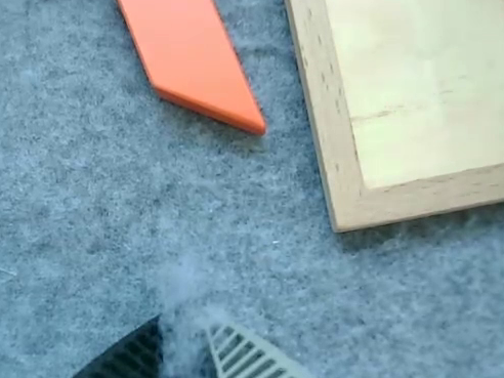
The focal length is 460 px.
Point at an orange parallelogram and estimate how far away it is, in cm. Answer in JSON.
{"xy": [190, 51], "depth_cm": 12.8}
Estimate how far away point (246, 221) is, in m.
0.132
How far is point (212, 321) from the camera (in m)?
0.130
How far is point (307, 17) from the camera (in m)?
0.125
